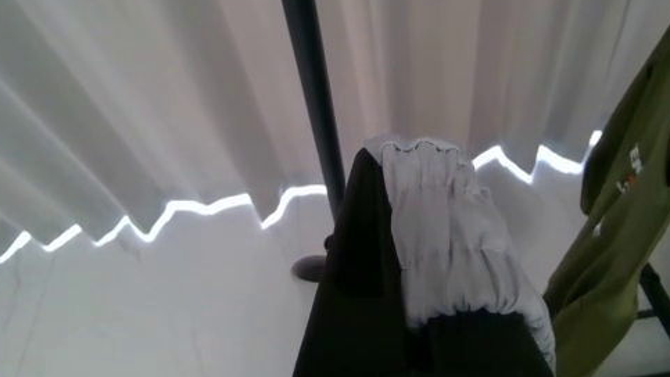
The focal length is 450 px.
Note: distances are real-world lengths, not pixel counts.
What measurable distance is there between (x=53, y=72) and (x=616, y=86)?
1.36 metres

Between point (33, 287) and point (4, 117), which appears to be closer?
point (4, 117)

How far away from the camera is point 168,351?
3.940 ft

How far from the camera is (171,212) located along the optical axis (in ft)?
4.72

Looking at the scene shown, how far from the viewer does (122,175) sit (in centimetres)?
127.7

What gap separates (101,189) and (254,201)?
16.84 inches

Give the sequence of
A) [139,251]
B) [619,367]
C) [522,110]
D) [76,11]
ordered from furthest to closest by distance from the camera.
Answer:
1. [139,251]
2. [522,110]
3. [619,367]
4. [76,11]

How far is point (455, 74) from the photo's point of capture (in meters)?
1.13

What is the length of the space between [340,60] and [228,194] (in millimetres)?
605

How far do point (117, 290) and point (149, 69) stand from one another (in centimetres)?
66.1

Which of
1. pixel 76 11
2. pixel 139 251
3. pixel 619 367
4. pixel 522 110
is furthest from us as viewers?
pixel 139 251

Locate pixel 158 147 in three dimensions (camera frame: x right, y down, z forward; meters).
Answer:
(-0.476, -0.112, 1.242)

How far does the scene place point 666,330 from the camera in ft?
3.44

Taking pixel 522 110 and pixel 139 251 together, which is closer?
pixel 522 110

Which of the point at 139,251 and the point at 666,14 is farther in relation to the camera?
the point at 139,251

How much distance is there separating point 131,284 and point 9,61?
667 mm

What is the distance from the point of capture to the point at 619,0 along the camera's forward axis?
3.065 feet

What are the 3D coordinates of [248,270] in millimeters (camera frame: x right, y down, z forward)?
(-239, 232, 1296)

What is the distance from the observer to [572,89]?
115.8 centimetres

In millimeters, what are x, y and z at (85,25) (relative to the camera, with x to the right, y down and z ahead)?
(-507, -332, 920)

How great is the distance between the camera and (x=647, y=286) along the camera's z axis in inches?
43.28

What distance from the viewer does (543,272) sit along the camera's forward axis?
117.0 cm

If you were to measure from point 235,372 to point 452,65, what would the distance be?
0.93m
